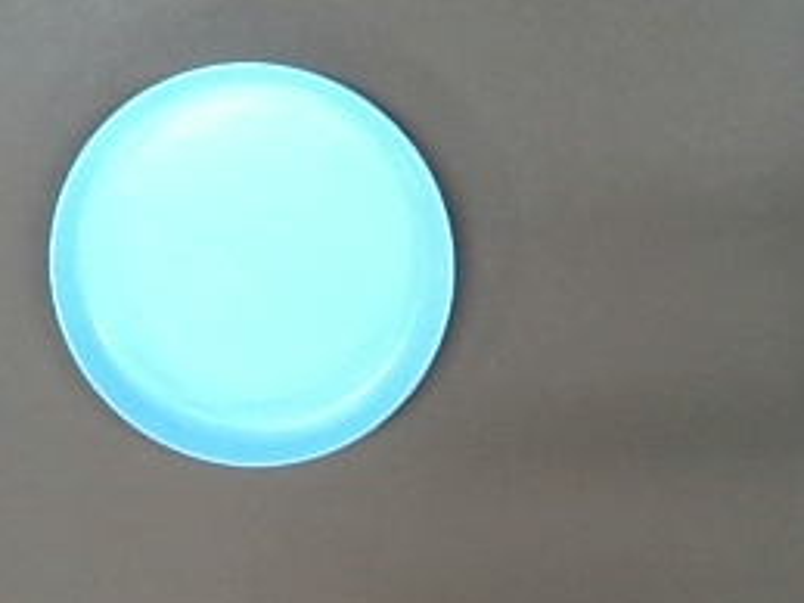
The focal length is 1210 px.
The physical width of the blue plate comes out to 7.4 inches.
